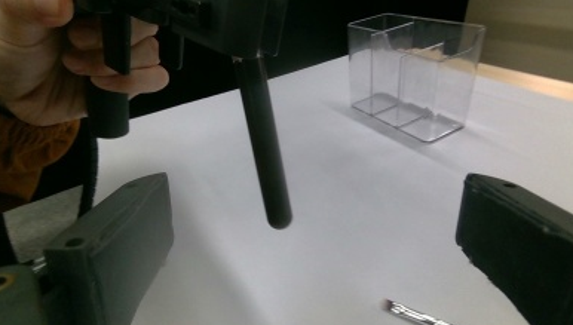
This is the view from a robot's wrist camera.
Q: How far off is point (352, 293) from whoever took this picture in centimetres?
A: 20.1 cm.
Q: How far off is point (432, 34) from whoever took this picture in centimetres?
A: 33.2 cm.
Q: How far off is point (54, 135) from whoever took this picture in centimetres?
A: 22.5 cm.
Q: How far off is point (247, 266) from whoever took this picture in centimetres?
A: 23.0 cm.
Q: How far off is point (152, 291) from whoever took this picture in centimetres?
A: 22.2 cm.
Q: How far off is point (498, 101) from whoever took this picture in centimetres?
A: 36.9 cm.
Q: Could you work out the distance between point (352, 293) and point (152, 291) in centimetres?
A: It's about 13.7 cm.
